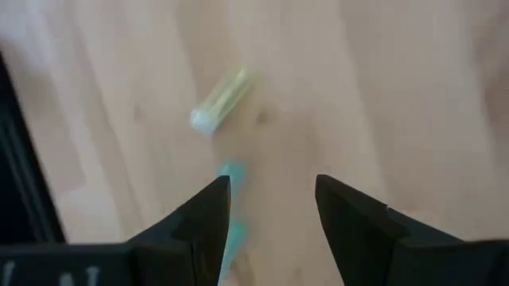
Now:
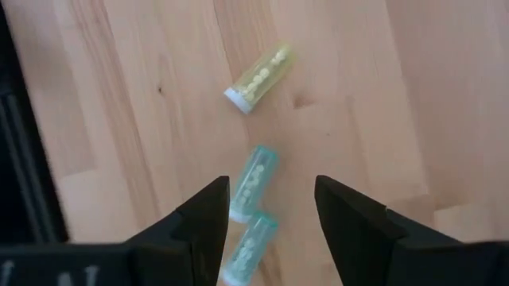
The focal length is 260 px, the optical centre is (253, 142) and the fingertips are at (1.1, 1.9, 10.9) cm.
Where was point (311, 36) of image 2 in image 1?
[268, 58]
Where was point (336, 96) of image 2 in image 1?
[294, 112]
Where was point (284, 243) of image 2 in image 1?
[254, 249]
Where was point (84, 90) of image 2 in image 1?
[72, 117]
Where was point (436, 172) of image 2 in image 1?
[392, 181]
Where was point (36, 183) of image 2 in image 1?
[34, 192]
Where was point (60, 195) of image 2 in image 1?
[56, 205]
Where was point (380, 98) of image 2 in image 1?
[336, 113]
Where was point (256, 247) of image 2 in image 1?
[227, 254]
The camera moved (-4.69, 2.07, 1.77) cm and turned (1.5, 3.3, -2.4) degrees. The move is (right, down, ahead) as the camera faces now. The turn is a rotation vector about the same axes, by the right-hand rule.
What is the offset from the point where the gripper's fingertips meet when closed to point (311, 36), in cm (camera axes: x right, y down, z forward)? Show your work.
In image 1: (268, 58)
Lens distortion: small
Without the rotation = (268, 58) rotated by (-1.5, -3.3, 2.4) degrees = (256, 66)
Shift in x = 256 − 311 = -55 px
Pixels from centre = 256 − 253 = 3 px
Depth = (focal length × move right − pixels from centre × move ahead) ÷ shift = (260 × (-4.69) − 3 × 1.77) ÷ (-55) = (-1219.4 − 5.31) ÷ (-55) = -1224.71 ÷ (-55) = 22.3 cm
Right of the camera ≈ 5.0 cm
Down from the camera ≈ -9.3 cm
From the fingertips = (right, down, depth) − fingertips = (5.0, -9.3, 22.3) − (1.1, 1.9, 10.9) = (3.9, -11.2, 11.4) cm
Between the fingers? no
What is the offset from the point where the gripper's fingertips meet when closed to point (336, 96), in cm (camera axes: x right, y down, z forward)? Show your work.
In image 1: (294, 112)
Lens distortion: small
Without the rotation = (294, 112) rotated by (-1.5, -3.3, 2.4) degrees = (280, 120)
Shift in x = 280 − 336 = -56 px
Pixels from centre = 280 − 253 = 27 px
Depth = (focal length × move right − pixels from centre × move ahead) ÷ shift = (260 × (-4.69) − 27 × 1.77) ÷ (-56) = (-1219.4 − 47.79) ÷ (-56) = -1267.19 ÷ (-56) = 22.6 cm
Right of the camera = (x − centre x) × depth ÷ focal length = (336 − 253) × 22.6 ÷ 260 = 7.2 cm
Down from the camera = (y − centre y) × depth ÷ focal length = (96 − 142) × 22.6 ÷ 260 = -4.0 cm
From the fingertips = (right, down, depth) − fingertips = (7.2, -4.0, 22.6) − (1.1, 1.9, 10.9) = (6.1, -5.9, 11.7) cm
Between the fingers? no
